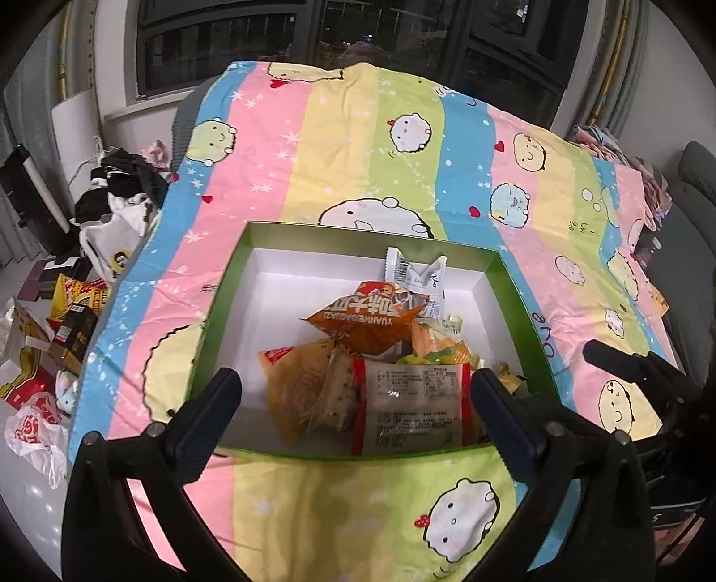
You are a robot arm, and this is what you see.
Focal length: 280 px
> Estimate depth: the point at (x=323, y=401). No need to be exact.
approximately 177 millimetres
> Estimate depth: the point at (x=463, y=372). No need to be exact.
approximately 193 millimetres
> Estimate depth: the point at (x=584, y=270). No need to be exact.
approximately 426 millimetres
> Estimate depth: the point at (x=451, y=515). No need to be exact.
approximately 163 millimetres
